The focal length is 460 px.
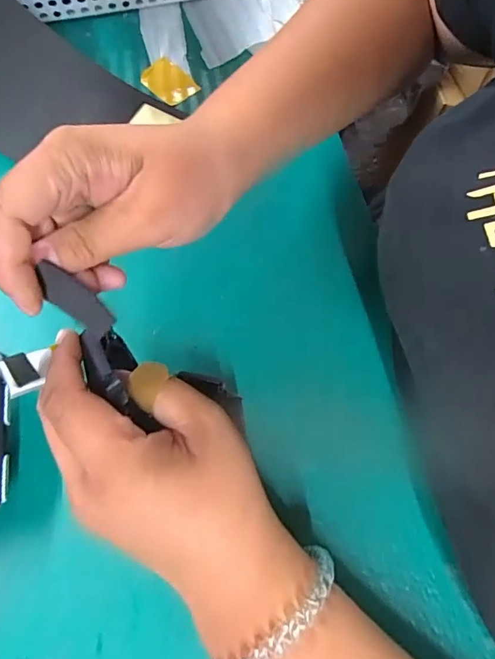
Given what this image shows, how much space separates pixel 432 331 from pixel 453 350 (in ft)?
0.042

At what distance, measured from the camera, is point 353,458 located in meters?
0.291

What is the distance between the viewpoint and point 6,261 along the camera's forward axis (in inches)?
6.32

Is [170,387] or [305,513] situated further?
[305,513]

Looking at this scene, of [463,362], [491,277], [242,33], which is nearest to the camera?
[491,277]

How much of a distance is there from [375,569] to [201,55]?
0.396 m

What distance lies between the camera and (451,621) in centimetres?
26.9

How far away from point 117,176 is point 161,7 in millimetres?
331

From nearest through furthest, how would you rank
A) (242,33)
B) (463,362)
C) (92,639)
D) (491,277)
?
(491,277) < (463,362) < (92,639) < (242,33)

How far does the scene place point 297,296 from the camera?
1.022 feet

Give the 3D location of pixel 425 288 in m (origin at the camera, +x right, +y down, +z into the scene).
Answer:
(0.085, -0.023, 0.223)

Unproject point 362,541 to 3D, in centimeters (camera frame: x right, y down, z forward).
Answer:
(6.1, 10.7, 27.7)

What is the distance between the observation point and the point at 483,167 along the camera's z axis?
190 millimetres

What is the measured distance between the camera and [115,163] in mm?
172

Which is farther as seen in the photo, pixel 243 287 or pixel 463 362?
pixel 243 287

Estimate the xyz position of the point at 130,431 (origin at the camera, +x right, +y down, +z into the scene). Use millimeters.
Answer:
(-48, 38, 200)

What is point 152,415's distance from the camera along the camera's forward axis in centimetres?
22.8

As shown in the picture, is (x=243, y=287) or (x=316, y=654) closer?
(x=316, y=654)

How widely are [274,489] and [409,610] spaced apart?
0.085 m

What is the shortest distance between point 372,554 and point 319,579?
6.7cm

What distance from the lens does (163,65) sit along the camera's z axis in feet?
1.206

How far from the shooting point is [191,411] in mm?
223

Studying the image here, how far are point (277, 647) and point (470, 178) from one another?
0.668 feet
